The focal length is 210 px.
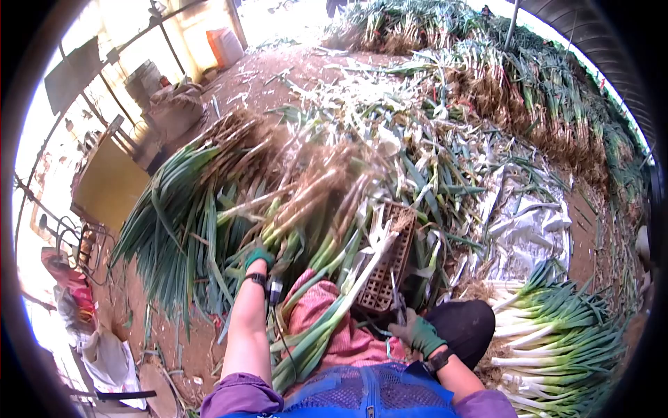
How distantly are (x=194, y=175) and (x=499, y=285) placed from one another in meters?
1.419

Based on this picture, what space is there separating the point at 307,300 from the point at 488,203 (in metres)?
1.026

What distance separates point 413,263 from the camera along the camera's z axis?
867mm

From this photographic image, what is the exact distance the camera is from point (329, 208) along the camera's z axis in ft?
2.540

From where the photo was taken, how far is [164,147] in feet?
4.623

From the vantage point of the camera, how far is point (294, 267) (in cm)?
65.5

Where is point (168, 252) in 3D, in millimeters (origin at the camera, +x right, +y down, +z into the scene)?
(-681, 151, 649)

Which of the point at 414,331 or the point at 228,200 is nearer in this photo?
the point at 414,331

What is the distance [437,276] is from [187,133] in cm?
211.1

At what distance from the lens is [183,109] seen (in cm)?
127.8

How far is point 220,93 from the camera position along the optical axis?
1.676 metres

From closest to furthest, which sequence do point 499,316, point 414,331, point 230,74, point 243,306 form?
point 243,306, point 414,331, point 499,316, point 230,74

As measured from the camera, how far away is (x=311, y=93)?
4.630 ft

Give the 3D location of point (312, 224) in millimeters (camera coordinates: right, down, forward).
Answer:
(-84, 33, 700)

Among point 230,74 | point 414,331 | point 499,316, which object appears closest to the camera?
point 414,331

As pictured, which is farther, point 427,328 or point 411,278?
point 411,278

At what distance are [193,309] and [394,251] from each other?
2.779ft

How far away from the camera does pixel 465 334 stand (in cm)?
38.3

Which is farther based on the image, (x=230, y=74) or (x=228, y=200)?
(x=230, y=74)

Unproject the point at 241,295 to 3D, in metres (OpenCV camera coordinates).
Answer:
(-0.207, 0.174, 0.404)

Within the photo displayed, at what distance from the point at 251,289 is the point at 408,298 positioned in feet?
2.099

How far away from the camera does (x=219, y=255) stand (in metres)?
0.723

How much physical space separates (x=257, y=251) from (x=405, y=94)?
1.378m
